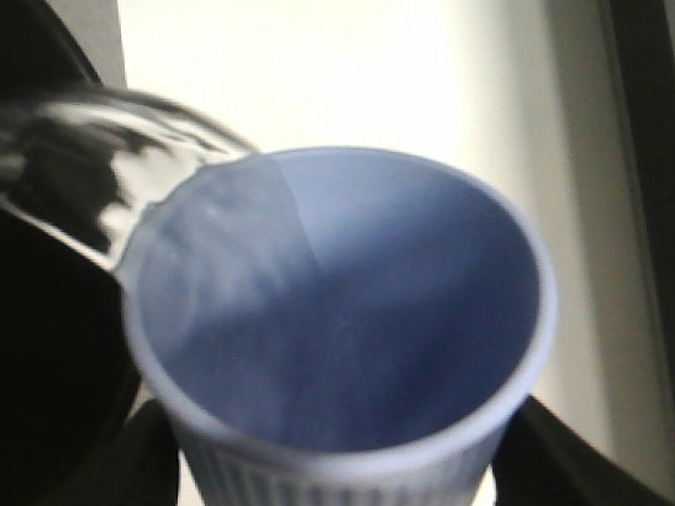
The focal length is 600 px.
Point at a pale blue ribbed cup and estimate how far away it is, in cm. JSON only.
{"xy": [339, 377], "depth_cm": 17.7}
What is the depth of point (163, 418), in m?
0.103
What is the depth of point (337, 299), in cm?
16.7
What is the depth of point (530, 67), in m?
0.340
